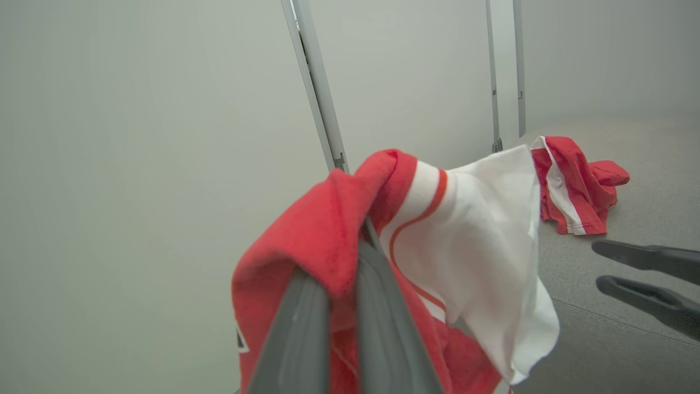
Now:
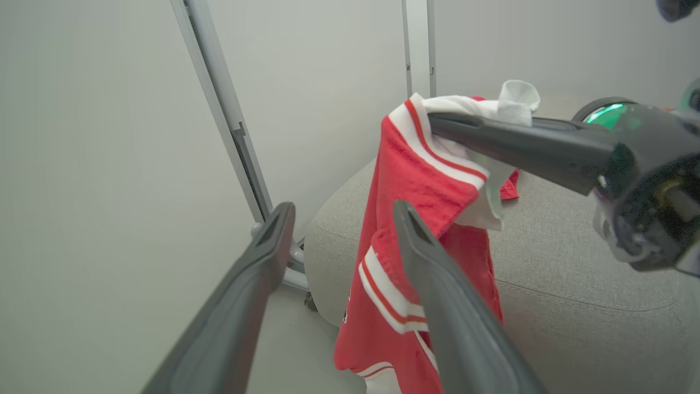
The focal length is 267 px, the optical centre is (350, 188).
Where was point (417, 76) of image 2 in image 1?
[503, 101]
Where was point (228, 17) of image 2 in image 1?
[338, 69]
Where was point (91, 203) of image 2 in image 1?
[240, 213]
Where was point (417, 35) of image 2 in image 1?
[504, 61]
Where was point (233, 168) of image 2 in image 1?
hidden
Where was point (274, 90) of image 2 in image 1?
[368, 124]
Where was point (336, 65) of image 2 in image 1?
[422, 98]
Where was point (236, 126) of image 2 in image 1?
[338, 156]
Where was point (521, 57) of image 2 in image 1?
[624, 81]
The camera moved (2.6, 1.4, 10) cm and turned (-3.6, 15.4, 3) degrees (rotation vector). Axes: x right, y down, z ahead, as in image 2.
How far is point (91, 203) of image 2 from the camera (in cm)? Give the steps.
Match in image 1: (240, 213)
Lens distortion: too large to triangulate
Depth by eye ≈ 42.2 cm
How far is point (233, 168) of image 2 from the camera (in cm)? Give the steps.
Match in image 1: hidden, so can't triangulate
Depth by eye ≈ 64.7 cm
